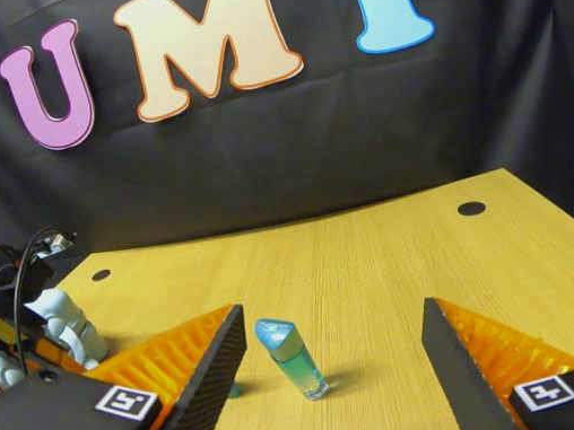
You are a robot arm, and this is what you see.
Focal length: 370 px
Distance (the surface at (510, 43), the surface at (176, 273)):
91.7 centimetres
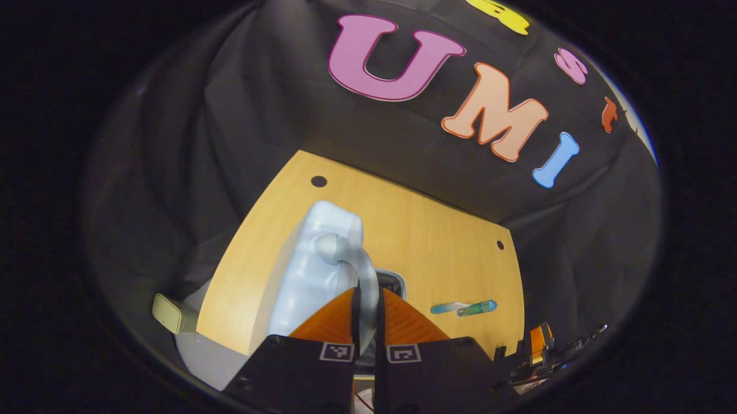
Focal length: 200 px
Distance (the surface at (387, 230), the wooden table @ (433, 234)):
18.1 centimetres
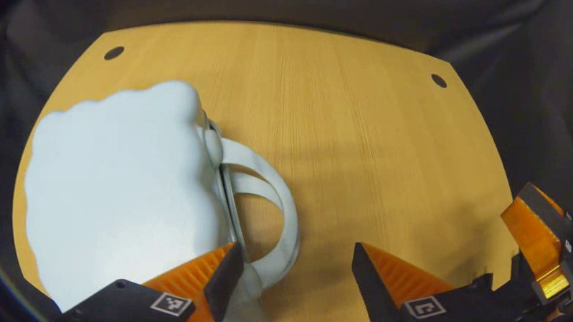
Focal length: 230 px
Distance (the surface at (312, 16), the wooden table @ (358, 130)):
34.8 centimetres
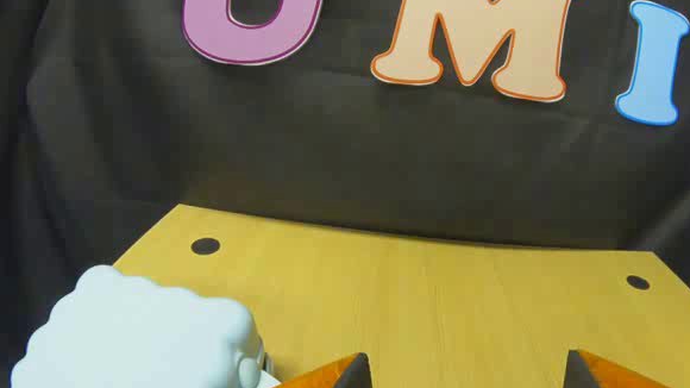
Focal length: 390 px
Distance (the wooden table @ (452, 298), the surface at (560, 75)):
46.4 centimetres
